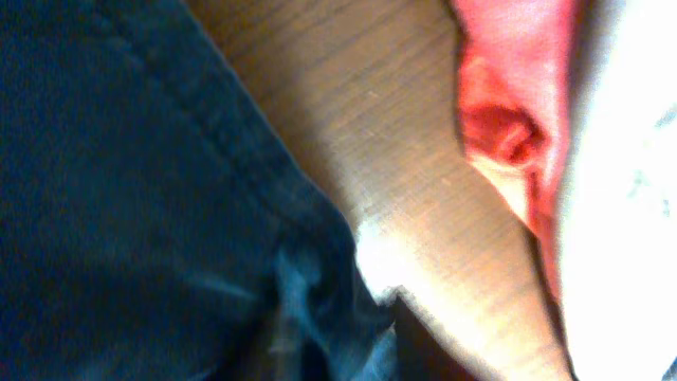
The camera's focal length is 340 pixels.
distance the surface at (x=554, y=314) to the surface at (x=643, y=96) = 12.4 cm.
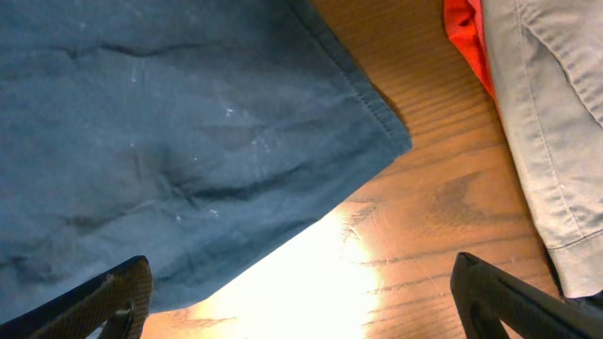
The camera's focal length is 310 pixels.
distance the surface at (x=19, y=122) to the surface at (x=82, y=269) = 12.5 cm.
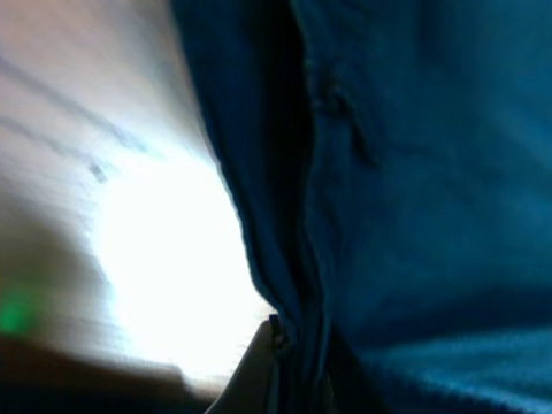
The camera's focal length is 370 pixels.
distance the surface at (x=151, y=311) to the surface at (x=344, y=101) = 13.0 cm.
